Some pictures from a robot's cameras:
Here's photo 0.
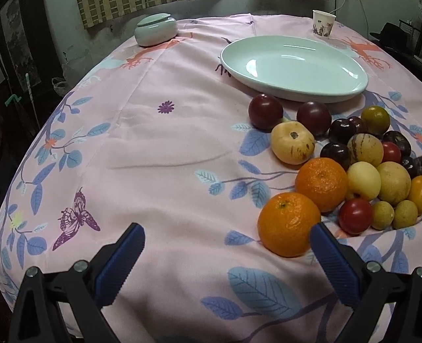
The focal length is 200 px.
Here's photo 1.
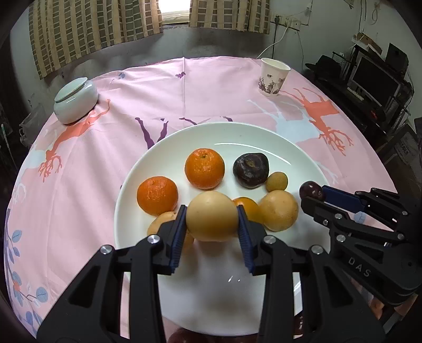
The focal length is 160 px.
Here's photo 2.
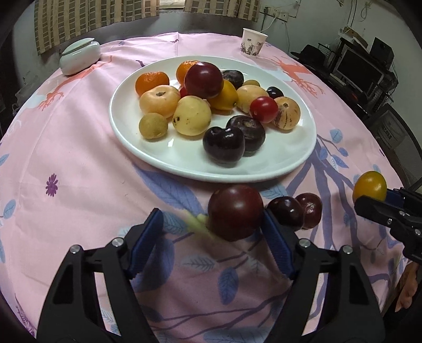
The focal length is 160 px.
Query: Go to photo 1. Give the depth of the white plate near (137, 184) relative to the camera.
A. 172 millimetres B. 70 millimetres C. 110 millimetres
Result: A.
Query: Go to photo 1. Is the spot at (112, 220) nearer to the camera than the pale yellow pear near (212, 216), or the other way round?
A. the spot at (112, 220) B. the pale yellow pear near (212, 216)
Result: B.
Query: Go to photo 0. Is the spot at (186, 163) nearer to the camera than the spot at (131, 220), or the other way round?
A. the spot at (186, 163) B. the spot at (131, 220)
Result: B.
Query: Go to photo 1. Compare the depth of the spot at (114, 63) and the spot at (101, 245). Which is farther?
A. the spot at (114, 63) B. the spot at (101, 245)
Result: A.
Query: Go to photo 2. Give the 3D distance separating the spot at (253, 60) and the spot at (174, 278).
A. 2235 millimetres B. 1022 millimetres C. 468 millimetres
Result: C.
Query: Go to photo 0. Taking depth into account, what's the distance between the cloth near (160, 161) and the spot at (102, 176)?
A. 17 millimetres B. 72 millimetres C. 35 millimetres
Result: B.
